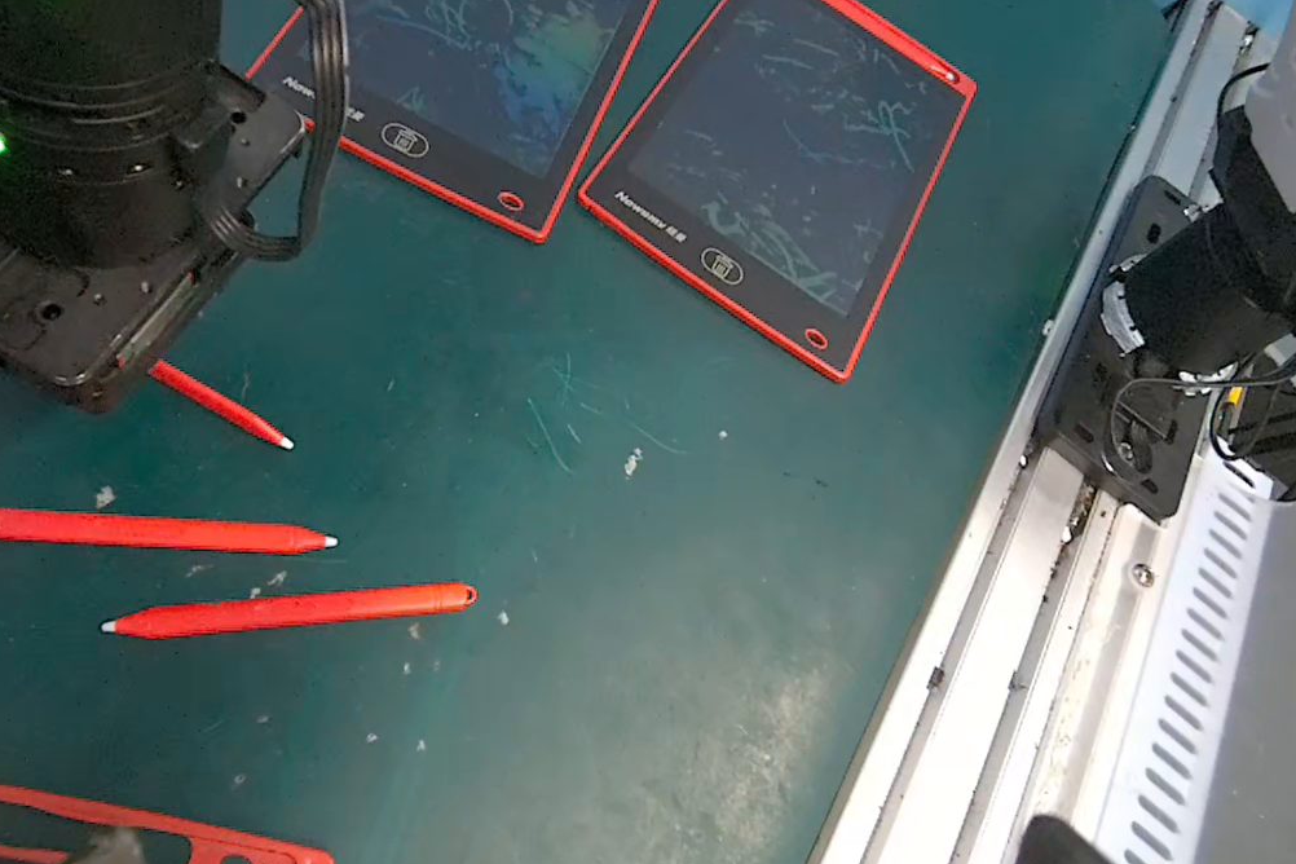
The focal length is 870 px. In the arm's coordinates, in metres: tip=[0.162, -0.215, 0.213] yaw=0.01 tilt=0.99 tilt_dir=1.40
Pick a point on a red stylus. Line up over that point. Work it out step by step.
Red stylus: pixel (417, 598)
Spot straight below the gripper: (415, 850)
Offset right in the image ≈ -0.005 m
Offset up in the image ≈ 0.070 m
Image right, in the arm's axes = (cos(yaw), sin(yaw)) = (cos(0.01), sin(0.01)) = (1.000, 0.010)
Image up, in the arm's axes = (-sin(yaw), cos(yaw)) = (-0.010, 1.000)
Move = offset right * image right + offset up * image up = -0.005 * (1.000, 0.010) + 0.070 * (-0.010, 1.000) = (-0.006, 0.070) m
New position = tip + move = (0.162, -0.215) + (-0.006, 0.070) = (0.156, -0.145) m
Distance to move = sqrt((-0.006)^2 + 0.070^2) = 0.070 m
Lined up before the move (within 0.02 m)? 0.070 >= 0.02, so no
